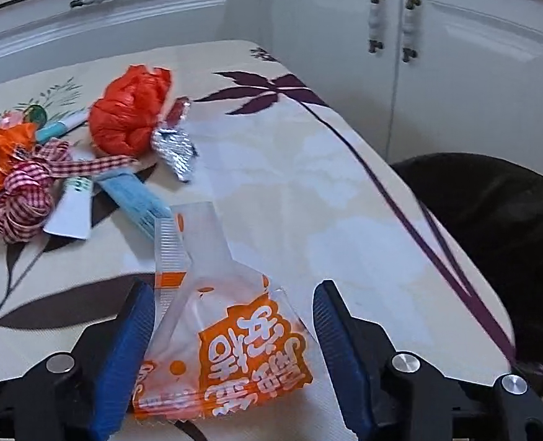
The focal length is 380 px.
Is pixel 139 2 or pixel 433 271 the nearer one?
pixel 433 271

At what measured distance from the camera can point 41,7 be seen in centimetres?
55.5

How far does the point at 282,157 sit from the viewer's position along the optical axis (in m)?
0.231

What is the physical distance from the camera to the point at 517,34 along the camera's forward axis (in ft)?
1.321

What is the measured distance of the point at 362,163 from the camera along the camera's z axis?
0.735 ft

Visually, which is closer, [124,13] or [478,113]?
[478,113]

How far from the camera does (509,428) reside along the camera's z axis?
58 mm

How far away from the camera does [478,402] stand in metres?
0.071

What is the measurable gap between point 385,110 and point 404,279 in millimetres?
606

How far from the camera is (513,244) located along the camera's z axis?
371 mm

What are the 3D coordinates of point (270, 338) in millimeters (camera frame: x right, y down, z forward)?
(0, 36, 115)

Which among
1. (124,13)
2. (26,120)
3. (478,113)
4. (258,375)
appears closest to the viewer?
(258,375)

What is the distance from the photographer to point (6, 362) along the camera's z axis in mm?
116

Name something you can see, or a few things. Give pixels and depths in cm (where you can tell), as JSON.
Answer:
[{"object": "orange-printed clear plastic snack wrapper", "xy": [227, 346]}, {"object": "black-lined bin", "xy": [537, 253], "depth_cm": 34.7}]

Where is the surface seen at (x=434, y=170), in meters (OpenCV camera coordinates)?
(0.169, -0.049, 0.368)

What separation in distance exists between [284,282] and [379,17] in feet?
2.006

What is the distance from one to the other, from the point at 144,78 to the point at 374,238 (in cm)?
17.5

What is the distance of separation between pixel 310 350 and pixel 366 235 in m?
0.074
